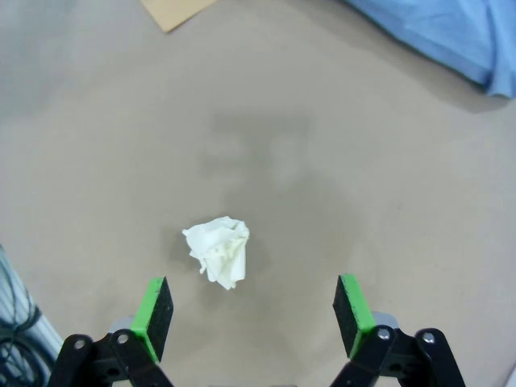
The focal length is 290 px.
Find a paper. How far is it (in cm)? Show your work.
Pixel: (218, 251)
Opposite edges: (212, 220), (234, 287)
Apparent size = sqrt((234 - 212)^2 + (287 - 220)^2) = 71 px
Real size ≈ 5.8 cm
Depth = focal length * real size / apparent size = 290 * 5.8 / 71 = 23.7 cm
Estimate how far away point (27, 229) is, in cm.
24.3
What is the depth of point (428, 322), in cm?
24.2
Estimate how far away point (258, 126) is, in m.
0.230
